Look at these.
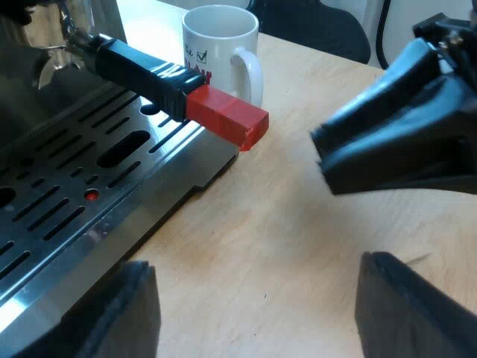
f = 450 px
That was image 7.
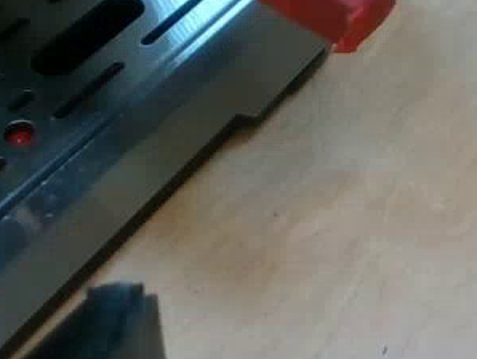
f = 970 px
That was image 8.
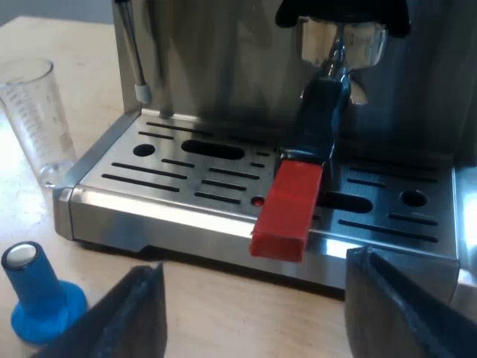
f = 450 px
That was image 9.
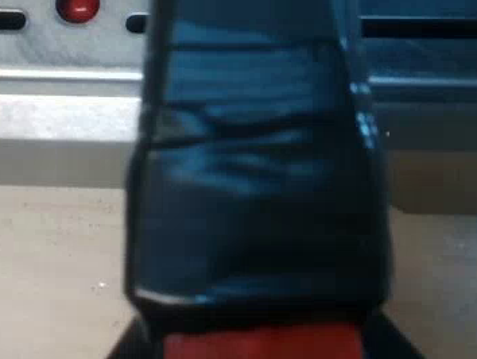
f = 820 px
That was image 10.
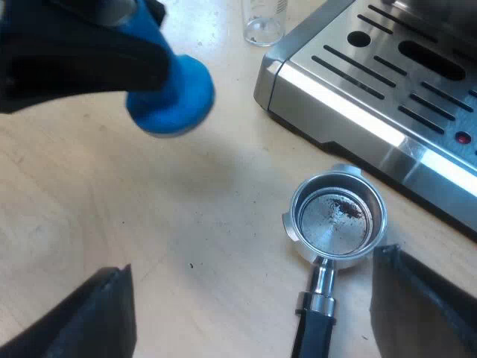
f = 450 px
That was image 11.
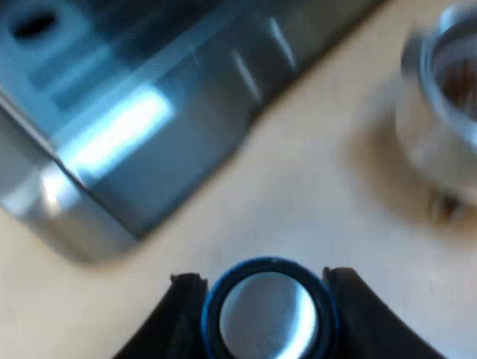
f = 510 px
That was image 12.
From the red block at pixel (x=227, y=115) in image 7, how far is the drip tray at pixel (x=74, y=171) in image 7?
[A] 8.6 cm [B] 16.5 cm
[B] 16.5 cm

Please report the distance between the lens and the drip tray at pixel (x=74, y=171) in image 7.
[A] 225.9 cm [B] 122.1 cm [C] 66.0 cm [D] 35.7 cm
[D] 35.7 cm

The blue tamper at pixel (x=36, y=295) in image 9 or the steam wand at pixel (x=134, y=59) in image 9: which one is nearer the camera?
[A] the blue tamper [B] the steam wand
[A] the blue tamper

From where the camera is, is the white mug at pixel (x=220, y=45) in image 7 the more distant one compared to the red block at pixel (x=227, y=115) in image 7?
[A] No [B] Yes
[B] Yes

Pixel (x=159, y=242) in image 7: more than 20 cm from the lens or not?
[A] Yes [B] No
[A] Yes

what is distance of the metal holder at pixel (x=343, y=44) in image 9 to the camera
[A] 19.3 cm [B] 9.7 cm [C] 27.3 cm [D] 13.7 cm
[C] 27.3 cm

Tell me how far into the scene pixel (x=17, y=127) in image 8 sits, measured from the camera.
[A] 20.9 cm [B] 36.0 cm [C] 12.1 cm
[B] 36.0 cm

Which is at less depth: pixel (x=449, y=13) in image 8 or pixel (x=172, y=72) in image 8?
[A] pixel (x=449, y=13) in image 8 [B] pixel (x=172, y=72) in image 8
[B] pixel (x=172, y=72) in image 8

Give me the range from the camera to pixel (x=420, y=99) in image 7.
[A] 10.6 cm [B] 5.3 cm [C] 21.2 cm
[C] 21.2 cm

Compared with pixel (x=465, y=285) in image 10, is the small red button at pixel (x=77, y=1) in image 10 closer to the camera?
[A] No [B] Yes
[B] Yes

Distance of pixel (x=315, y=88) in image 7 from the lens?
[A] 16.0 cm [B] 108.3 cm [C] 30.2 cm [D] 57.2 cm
[D] 57.2 cm

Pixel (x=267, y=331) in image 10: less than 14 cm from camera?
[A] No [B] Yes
[B] Yes

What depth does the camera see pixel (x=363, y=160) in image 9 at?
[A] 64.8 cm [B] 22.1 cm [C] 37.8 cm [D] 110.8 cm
[C] 37.8 cm

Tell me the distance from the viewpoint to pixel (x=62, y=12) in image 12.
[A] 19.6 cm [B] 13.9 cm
[A] 19.6 cm

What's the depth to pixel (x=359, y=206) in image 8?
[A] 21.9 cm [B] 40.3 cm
[B] 40.3 cm

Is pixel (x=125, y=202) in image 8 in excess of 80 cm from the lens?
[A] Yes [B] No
[B] No

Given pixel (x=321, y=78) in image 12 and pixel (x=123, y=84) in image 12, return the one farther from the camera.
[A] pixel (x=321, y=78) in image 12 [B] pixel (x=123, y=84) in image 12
[A] pixel (x=321, y=78) in image 12

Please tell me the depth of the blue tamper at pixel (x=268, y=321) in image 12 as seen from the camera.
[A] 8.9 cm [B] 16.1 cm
[A] 8.9 cm

